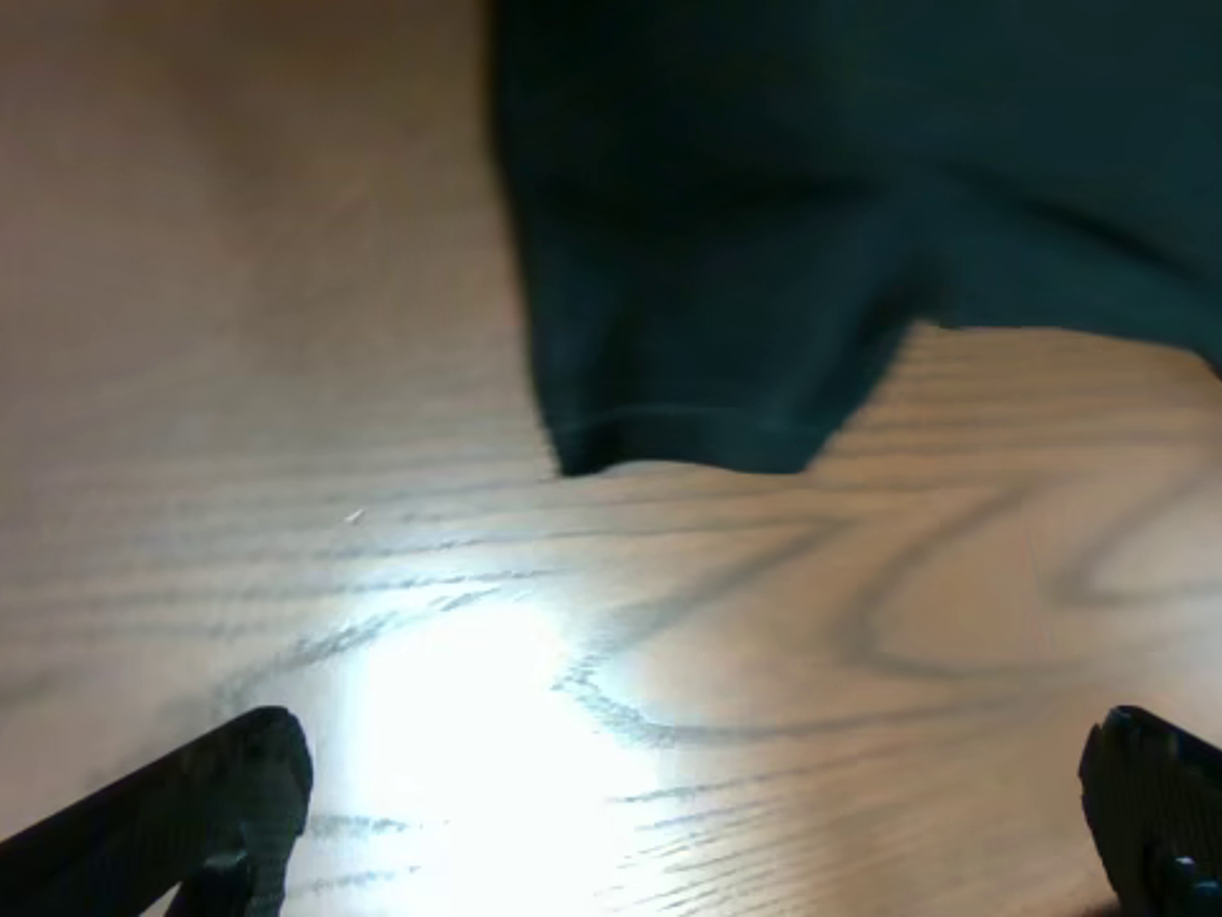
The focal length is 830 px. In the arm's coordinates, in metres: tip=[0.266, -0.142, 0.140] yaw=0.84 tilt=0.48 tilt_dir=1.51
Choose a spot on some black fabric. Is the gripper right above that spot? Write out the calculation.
Black fabric: pixel (1200, 177)
Going straight down, the gripper lands at: (498, 496)
Gap right in the picture ≈ 0.252 m
Gap up in the picture ≈ 0.102 m
Picture right, in the arm's axes = (cos(yaw), sin(yaw)) = (cos(0.84), sin(0.84)) = (0.667, 0.745)
Picture up, in the arm's axes = (-sin(yaw), cos(yaw)) = (-0.745, 0.667)
Move = gap right * picture right + gap up * picture up = 0.252 * (0.667, 0.745) + 0.102 * (-0.745, 0.667) = (0.092, 0.256) m
New position = tip + move = (0.266, -0.142) + (0.092, 0.256) = (0.358, 0.114) m
Length of the move = sqrt(0.092^2 + 0.256^2) = 0.272 m
Lined up (within 0.02 m)? 0.272 >= 0.02, so no
